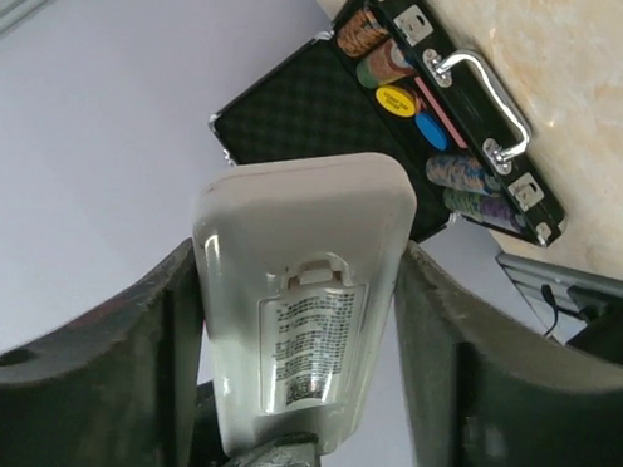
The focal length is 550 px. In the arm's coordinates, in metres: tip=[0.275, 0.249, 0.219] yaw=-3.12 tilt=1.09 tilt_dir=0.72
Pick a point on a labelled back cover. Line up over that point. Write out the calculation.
Labelled back cover: pixel (313, 350)
Going straight down, the gripper lands: right of the image
Gap right in the image ≈ 0.022 m, ignoring height (the point only appears left of the landing spot because of the viewpoint)
Gap up in the image ≈ 0.012 m
Image right, in the arm's axes = (cos(yaw), sin(yaw)) = (cos(-3.12), sin(-3.12)) = (-1.000, -0.022)
Image up, in the arm's axes = (-sin(yaw), cos(yaw)) = (0.022, -1.000)
Move = gap right × image right + gap up × image up = 0.022 × (-1.000, -0.022) + 0.012 × (0.022, -1.000) = (-0.022, -0.012) m
Target = tip + move = (0.275, 0.249) + (-0.022, -0.012) = (0.253, 0.237) m
Distance to move = √((-0.022)² + (-0.012)²) = 0.025 m
Already lined up (within 0.02 m)? 0.025 ≥ 0.02, so no
